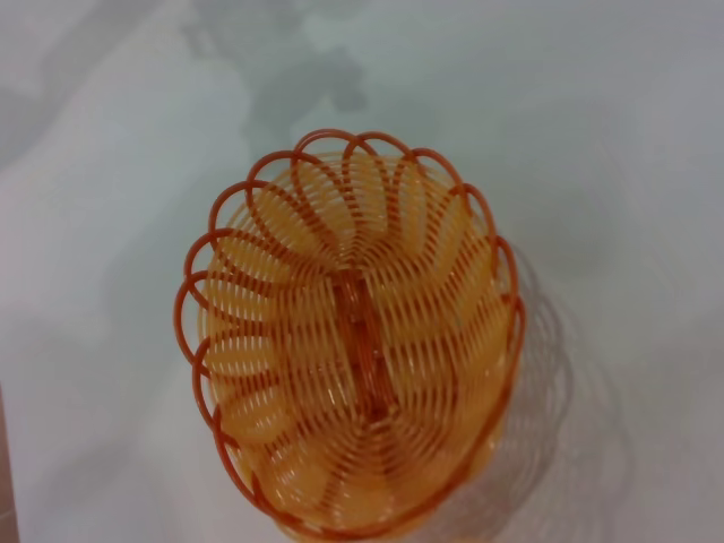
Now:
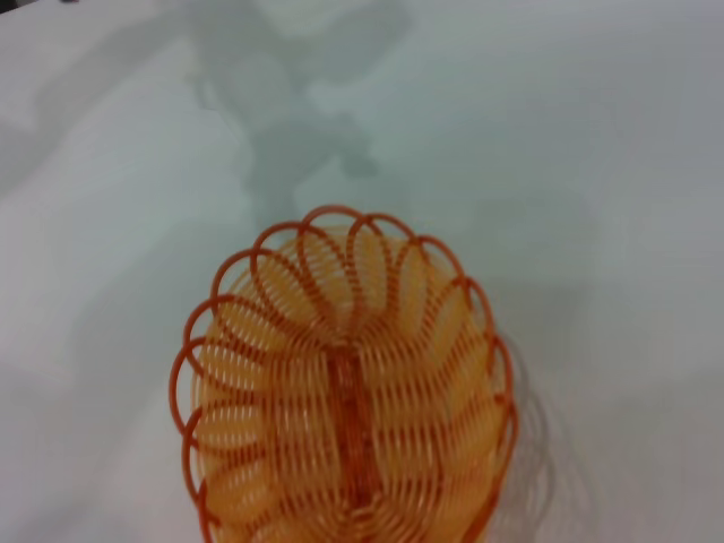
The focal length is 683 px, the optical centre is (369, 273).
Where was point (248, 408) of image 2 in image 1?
[257, 338]
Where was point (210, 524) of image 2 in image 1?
[227, 445]
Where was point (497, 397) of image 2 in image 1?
[503, 297]
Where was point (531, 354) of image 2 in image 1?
[540, 261]
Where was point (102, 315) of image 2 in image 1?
[110, 270]
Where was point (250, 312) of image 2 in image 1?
[251, 245]
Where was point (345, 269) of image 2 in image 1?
[343, 195]
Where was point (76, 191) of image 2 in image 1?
[74, 156]
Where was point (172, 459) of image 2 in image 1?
[191, 399]
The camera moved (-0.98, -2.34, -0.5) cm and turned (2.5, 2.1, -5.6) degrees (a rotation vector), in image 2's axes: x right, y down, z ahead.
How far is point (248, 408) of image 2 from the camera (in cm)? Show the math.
Match in image 1: (257, 338)
Lens distortion: small
With the camera's turn undone = (257, 338) rotated by (-2.5, -2.1, 5.6) degrees = (223, 356)
Parallax in y = 356 - 408 = -52 px
Pixels from centre = 356 - 273 = 83 px
Depth = (focal length * move down - pixels from centre * move ahead) / parallax = (683 * (-2.34) - 83 * (-0.5)) / (-52) = (-1598.22 - (-41.5)) / (-52) = -1556.72 / (-52) = 29.9 cm
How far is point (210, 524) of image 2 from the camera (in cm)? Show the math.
Match in image 1: (227, 445)
Lens distortion: small
With the camera's turn undone = (227, 445) rotated by (-2.5, -2.1, 5.6) degrees = (181, 462)
Parallax in y = 462 - 524 = -62 px
Pixels from centre = 462 - 273 = 189 px
Depth = (focal length * move down - pixels from centre * move ahead) / parallax = (683 * (-2.34) - 189 * (-0.5)) / (-62) = (-1598.22 - (-94.5)) / (-62) = -1503.72 / (-62) = 24.3 cm
